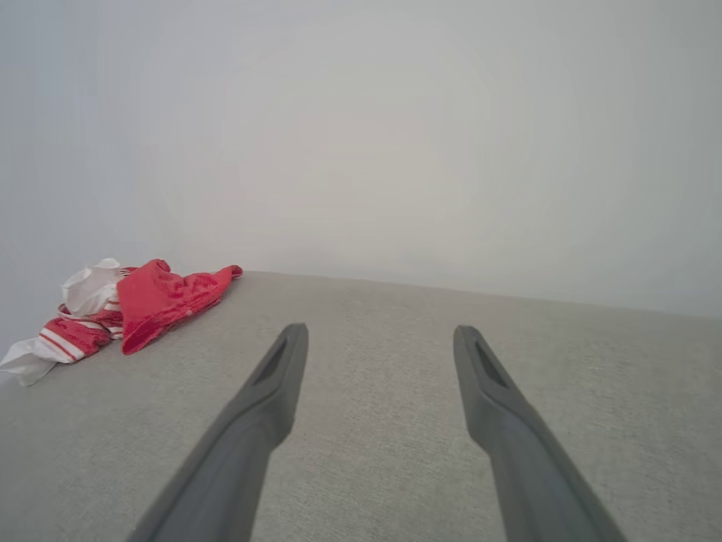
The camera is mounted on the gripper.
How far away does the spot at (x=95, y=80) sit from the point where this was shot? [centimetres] about 72.9 cm
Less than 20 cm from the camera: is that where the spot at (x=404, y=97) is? no
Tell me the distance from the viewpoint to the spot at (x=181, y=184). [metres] about 0.750 m
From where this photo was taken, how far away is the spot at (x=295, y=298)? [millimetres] about 474 mm
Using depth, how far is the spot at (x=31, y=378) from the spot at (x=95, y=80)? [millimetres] about 598 mm
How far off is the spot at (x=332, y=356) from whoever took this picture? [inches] about 13.6 in
